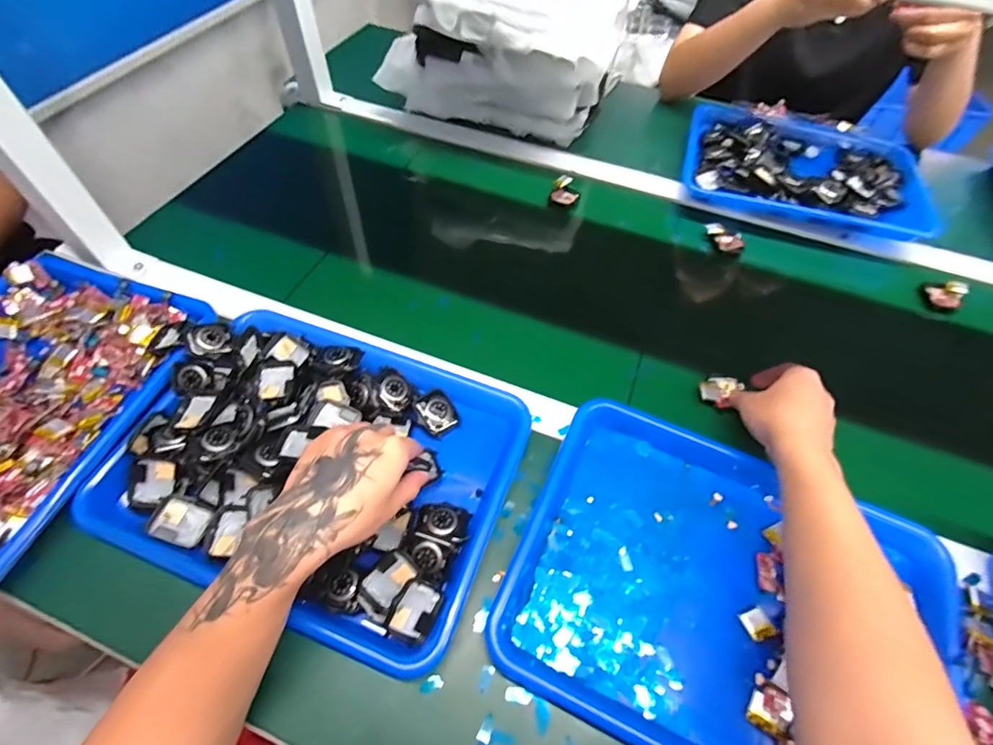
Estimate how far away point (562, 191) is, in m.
0.686
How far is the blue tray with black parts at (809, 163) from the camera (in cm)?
71.9
